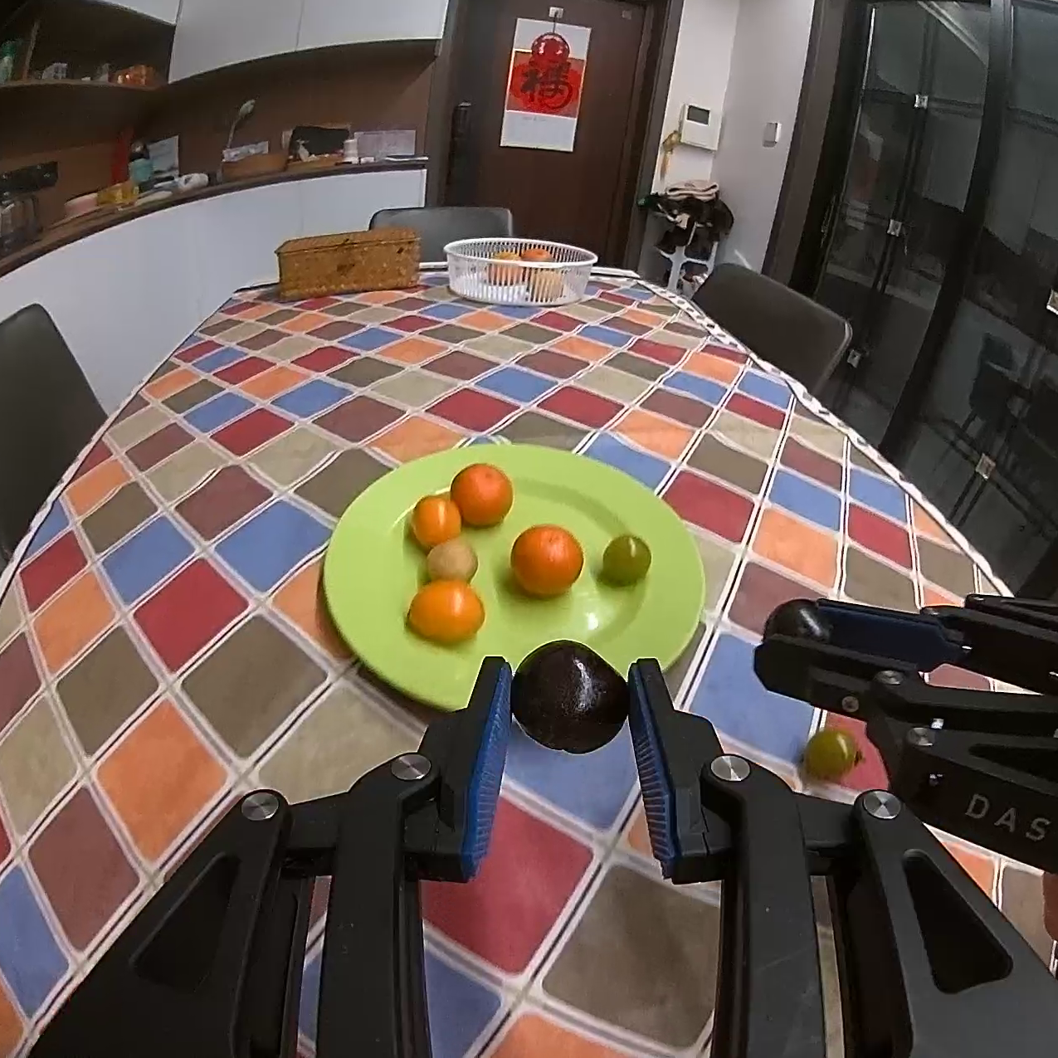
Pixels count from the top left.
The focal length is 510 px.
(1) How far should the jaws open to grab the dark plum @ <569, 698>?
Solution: 2.9 cm
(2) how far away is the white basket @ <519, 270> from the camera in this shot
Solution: 71.7 cm
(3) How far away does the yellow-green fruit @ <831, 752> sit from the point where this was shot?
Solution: 21.3 cm
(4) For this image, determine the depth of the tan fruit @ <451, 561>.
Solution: 27.2 cm
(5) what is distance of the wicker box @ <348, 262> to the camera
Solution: 71.4 cm
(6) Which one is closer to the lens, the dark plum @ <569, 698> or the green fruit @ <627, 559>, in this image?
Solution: the dark plum
